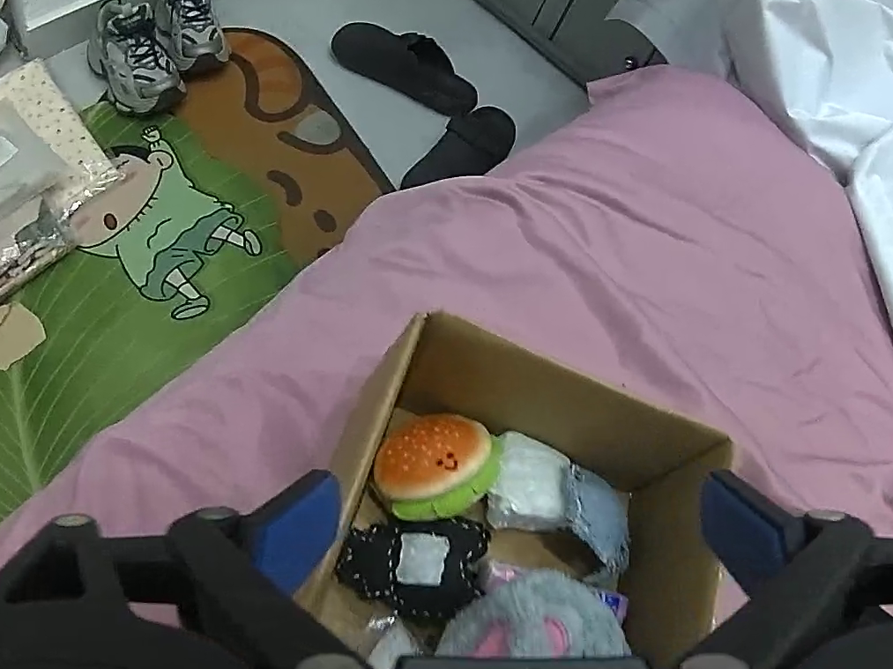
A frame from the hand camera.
Quick one: is the burger-shaped plush under 44mm wide?
No
Tell me which of the plain brown cardboard box seen at (443, 365) and the pink bed sheet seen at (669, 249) sits nearer to the lens.
The plain brown cardboard box
Give me the depth of the burger-shaped plush. In mm, please.
275mm
